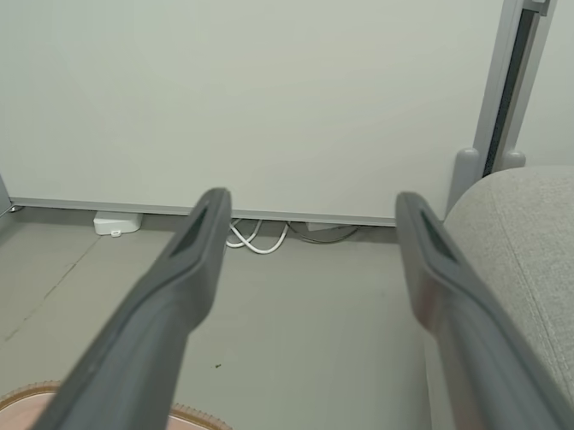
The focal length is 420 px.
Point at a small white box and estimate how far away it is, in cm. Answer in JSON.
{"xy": [112, 224], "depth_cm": 90.3}
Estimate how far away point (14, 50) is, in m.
0.72
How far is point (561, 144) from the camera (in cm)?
72.4
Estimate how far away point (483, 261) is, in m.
0.38
